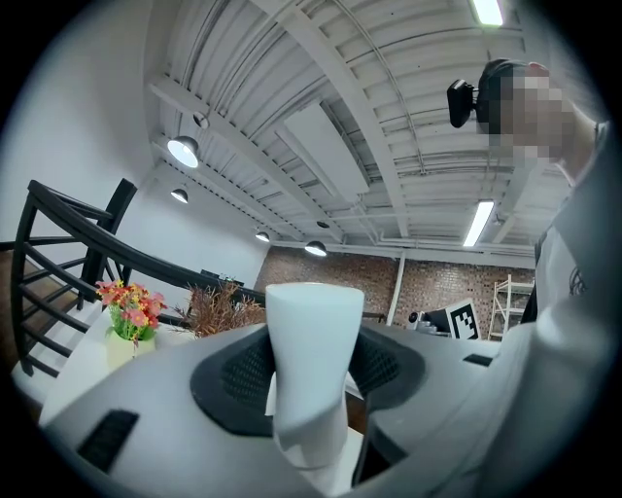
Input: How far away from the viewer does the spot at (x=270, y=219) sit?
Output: I'd estimate 6.31 meters.
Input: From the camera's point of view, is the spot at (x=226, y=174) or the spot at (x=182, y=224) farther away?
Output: The spot at (x=182, y=224) is the farther one.
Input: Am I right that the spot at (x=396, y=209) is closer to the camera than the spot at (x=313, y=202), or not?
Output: yes
